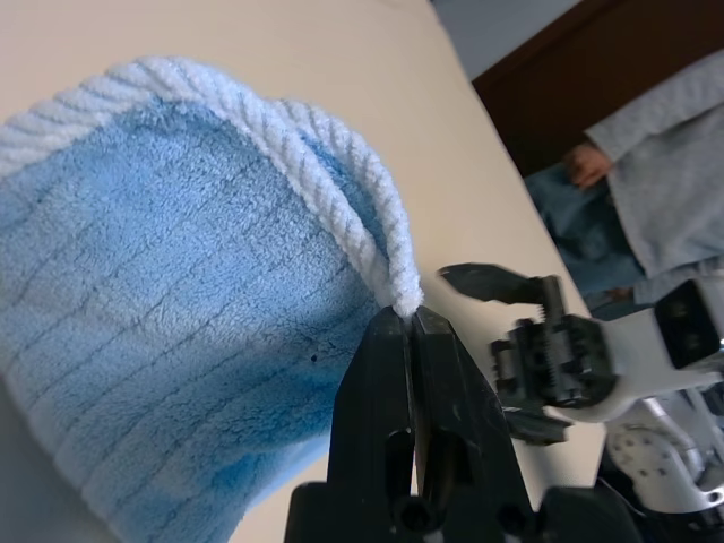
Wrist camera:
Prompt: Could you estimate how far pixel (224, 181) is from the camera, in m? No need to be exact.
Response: Roughly 0.12 m.

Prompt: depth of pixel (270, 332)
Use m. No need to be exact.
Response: About 0.13 m from the camera.

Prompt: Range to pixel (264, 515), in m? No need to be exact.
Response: Estimated at 0.21 m.

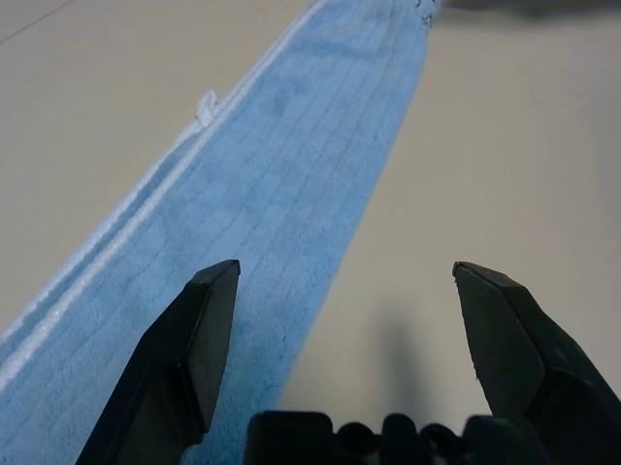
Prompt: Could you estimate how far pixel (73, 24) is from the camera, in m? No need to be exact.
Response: Roughly 0.36 m.

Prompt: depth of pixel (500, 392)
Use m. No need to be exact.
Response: About 0.09 m from the camera.

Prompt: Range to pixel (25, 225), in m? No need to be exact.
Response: Estimated at 0.22 m.

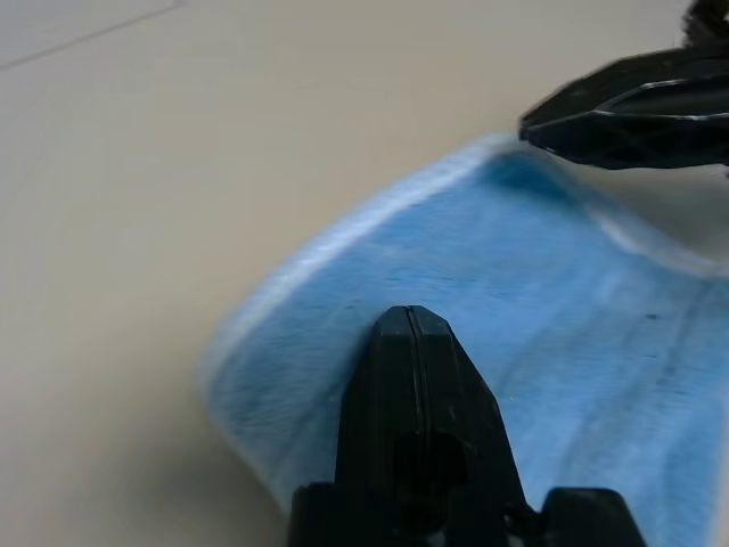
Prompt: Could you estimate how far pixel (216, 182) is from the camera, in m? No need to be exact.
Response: Roughly 0.21 m.

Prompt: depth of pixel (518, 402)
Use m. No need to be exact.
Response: About 0.14 m from the camera.

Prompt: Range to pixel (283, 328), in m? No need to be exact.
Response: Estimated at 0.14 m.

